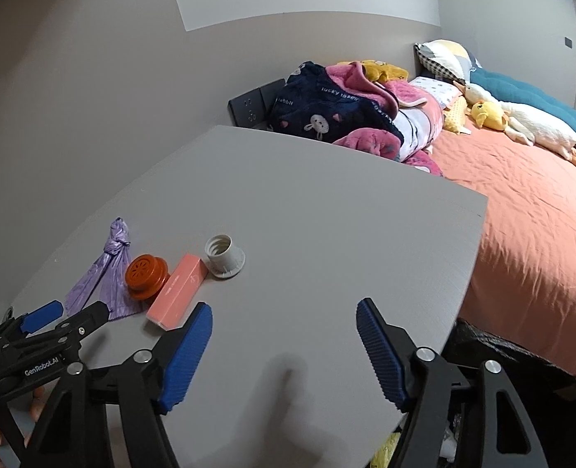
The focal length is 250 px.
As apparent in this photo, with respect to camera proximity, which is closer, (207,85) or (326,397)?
(326,397)

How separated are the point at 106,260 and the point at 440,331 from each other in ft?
1.091

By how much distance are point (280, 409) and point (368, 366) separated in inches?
2.43

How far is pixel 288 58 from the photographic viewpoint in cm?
54.1

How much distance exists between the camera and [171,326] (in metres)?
0.177

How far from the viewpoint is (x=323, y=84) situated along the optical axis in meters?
0.470

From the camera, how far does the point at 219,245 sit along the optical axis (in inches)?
8.22

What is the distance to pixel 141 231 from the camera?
0.283 meters

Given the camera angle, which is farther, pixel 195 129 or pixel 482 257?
pixel 482 257

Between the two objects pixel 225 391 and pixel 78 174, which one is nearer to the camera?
pixel 225 391

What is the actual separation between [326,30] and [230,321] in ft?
2.663

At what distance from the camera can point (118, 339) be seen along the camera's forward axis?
7.10 inches

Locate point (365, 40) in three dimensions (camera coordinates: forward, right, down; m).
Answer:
(0.739, 0.303, -0.754)

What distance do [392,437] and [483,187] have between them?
0.801 metres

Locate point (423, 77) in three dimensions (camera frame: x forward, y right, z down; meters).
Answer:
(1.291, 0.922, -1.066)

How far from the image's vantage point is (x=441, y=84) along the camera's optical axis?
3.512 ft

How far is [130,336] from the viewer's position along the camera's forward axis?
181 mm
